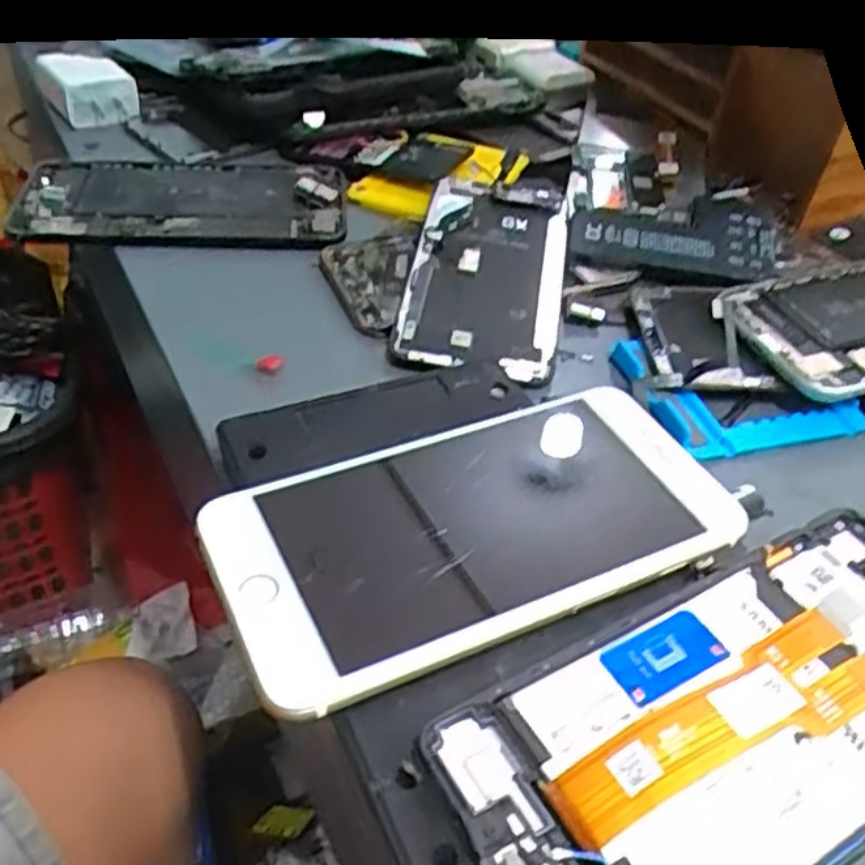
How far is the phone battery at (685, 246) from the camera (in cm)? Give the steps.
Endpoints: (568, 230), (777, 247)
Actual size ≈ 10.0 cm
Apparent size = √((777 - 568)² + (247 - 230)²) = 210 px
Focal length ≈ 840 px
Distance from the camera = focal length × actual size / apparent size = 840 × 10.0 / 210 = 40.0 cm
